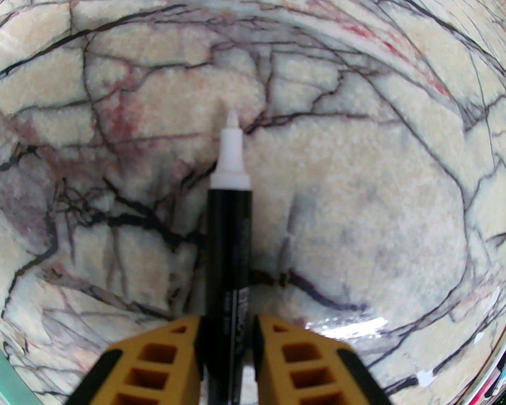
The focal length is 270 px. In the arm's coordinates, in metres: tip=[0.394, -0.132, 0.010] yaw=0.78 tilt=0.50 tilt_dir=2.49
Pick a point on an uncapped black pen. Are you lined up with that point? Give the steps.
Uncapped black pen: pixel (228, 253)
Going straight down, the gripper lands at: (216, 316)
Gap right in the picture: about 0.005 m
Gap up in the picture: about 0.028 m
Picture right, in the arm's axes = (cos(yaw), sin(yaw)) = (cos(0.78), sin(0.78)) = (0.711, 0.703)
Picture up, in the arm's axes = (-sin(yaw), cos(yaw)) = (-0.703, 0.711)
Move = gap right * picture right + gap up * picture up = 0.005 * (0.711, 0.703) + 0.028 * (-0.703, 0.711) = (-0.016, 0.023) m
Goal = tip + move = (0.394, -0.132) + (-0.016, 0.023) = (0.378, -0.109) m
Distance to move = sqrt((-0.016)^2 + 0.023^2) = 0.028 m
Lined up (within 0.02 m)? 0.028 >= 0.02, so no
